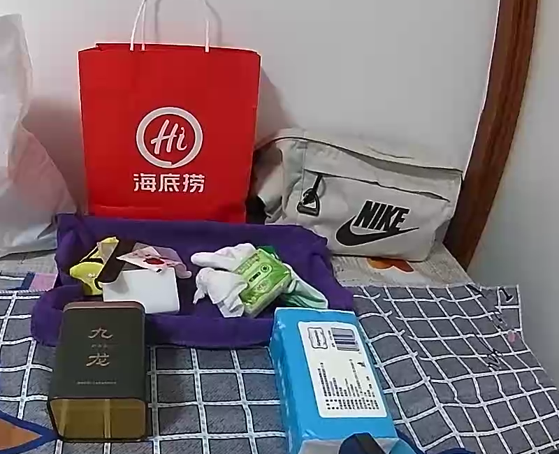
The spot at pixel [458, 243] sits thirty-five inches from the camera.
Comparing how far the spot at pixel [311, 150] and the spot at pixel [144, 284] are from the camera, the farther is the spot at pixel [311, 150].
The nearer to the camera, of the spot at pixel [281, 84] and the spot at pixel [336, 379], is the spot at pixel [336, 379].
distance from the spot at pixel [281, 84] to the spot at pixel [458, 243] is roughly twenty inches
